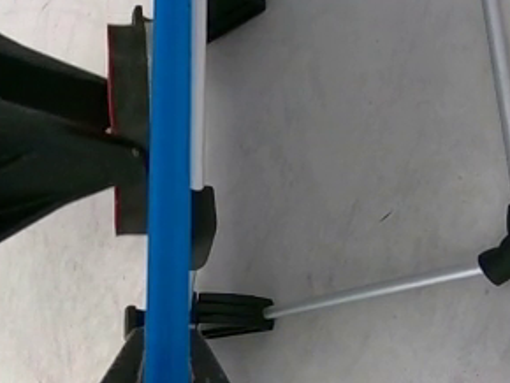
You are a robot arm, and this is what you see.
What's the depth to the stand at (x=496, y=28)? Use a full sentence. The distance between the lens and the stand at (x=496, y=28) is 23.7 cm.
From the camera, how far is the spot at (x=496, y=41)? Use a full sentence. The estimated depth of the spot at (x=496, y=41) from the camera is 23.6 cm.
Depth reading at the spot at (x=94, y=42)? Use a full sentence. The distance between the lens and the spot at (x=94, y=42) is 44.3 cm.
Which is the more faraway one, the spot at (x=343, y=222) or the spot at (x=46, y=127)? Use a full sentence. Of the spot at (x=343, y=222) and the spot at (x=46, y=127), the one sitting further away is the spot at (x=343, y=222).
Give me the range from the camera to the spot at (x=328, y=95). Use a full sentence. Along the camera's viewing axis, the spot at (x=328, y=95) is 28.5 cm out.
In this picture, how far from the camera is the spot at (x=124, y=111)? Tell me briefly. The spot at (x=124, y=111) is at a depth of 22.0 cm.
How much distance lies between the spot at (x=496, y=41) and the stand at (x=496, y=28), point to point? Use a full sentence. The estimated distance from the stand at (x=496, y=28) to the spot at (x=496, y=41) is 0.4 cm.
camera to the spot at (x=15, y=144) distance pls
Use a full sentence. The z-distance from the camera to the spot at (x=15, y=144) is 20.3 cm.
